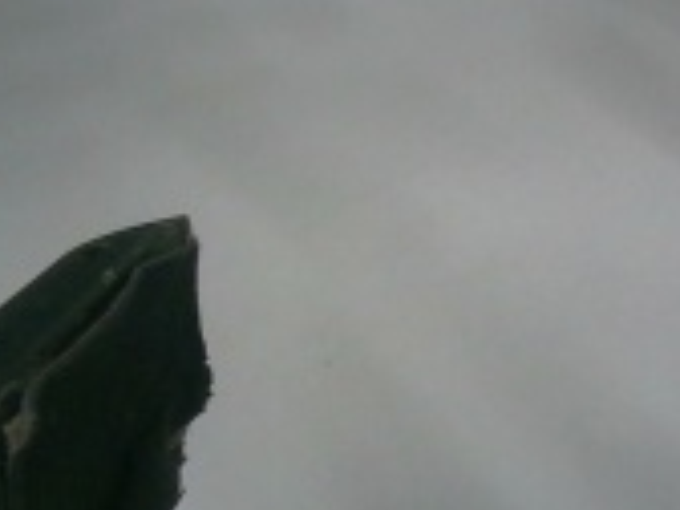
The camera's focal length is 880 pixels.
The 3D distance between the point at (192, 398) and the point at (277, 111) comes to 18.9 cm.
Measured from the camera, the point at (309, 70) is 28.2 cm away.
Seen from the camera, the point at (321, 143) lies at a depth of 25.8 cm.
From the camera's viewpoint, the farther of the point at (22, 155) and the point at (617, 151) is the point at (22, 155).
